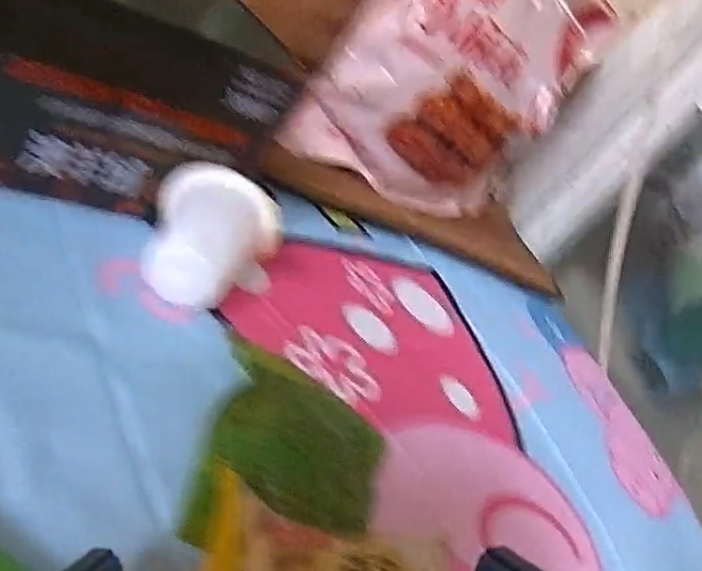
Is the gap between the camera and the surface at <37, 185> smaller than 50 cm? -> Yes
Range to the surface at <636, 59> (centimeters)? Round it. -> About 64 cm
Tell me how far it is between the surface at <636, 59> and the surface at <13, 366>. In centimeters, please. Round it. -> About 64 cm
